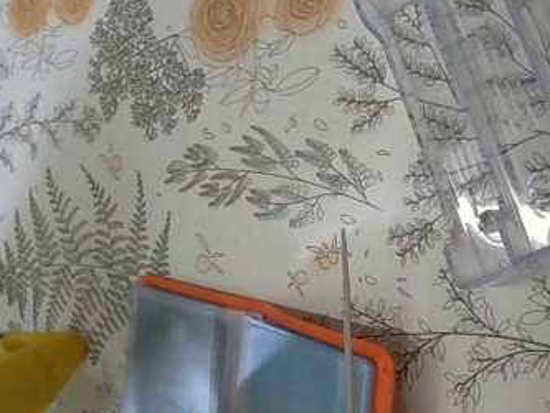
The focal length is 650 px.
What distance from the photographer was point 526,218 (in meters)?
0.192

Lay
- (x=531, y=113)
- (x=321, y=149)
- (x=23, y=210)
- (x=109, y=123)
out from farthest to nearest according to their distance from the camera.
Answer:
(x=23, y=210) → (x=109, y=123) → (x=321, y=149) → (x=531, y=113)

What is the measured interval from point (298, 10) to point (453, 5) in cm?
6.4

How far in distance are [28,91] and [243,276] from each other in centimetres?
18.0

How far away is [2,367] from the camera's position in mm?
302

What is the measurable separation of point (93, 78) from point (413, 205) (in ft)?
0.613

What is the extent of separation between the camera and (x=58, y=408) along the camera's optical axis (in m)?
0.346

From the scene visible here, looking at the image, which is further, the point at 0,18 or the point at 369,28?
the point at 0,18

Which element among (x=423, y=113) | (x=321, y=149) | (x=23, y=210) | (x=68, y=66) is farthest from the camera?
(x=23, y=210)

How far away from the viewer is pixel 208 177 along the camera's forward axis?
0.279 m

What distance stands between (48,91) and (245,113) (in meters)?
0.139

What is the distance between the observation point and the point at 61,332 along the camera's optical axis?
1.066ft

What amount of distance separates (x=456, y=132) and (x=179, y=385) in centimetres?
15.7

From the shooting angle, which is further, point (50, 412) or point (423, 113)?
point (50, 412)

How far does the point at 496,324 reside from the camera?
7.74 inches

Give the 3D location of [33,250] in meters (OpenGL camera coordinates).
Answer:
(-0.129, -0.024, -0.362)

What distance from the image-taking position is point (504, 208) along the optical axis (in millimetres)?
196

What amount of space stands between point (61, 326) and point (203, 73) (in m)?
0.157

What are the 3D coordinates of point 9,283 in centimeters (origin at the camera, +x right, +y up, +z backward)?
(-14.9, -4.4, -37.7)

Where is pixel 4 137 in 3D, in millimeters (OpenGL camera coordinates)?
(-151, 38, -381)

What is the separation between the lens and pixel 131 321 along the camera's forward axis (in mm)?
303

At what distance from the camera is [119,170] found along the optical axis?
31.6cm
